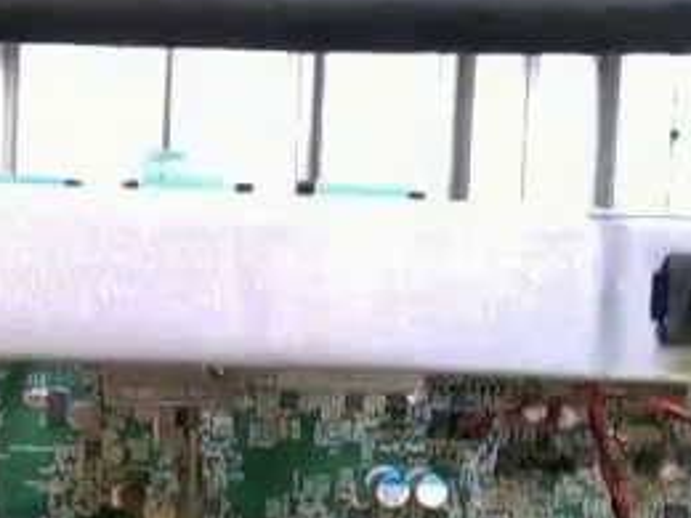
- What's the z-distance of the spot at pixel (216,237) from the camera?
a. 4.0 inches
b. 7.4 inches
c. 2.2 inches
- a.
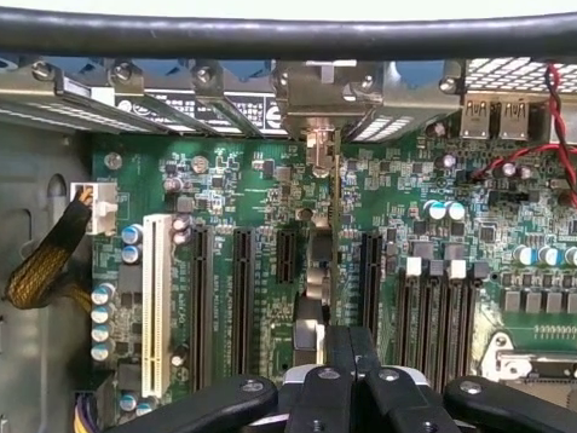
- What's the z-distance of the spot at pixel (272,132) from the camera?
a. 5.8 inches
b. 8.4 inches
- b.
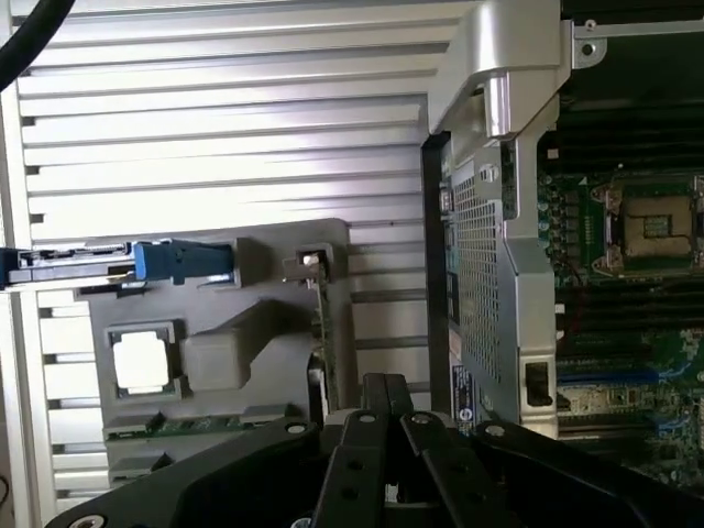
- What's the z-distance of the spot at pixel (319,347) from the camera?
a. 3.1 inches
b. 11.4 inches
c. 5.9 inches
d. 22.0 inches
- b.
